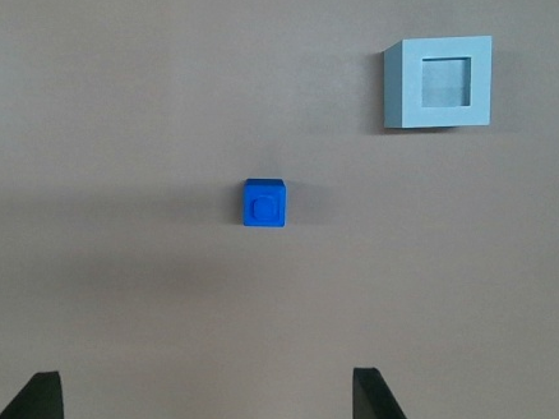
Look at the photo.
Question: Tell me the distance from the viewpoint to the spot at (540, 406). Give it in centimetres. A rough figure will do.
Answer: 67

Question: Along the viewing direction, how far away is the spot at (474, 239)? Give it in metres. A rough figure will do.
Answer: 0.63

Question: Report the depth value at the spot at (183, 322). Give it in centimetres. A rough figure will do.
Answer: 63

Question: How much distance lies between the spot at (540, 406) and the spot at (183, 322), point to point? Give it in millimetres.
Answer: 478

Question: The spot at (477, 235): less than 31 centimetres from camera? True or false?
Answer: False.

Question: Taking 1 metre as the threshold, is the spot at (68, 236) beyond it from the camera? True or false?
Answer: False.

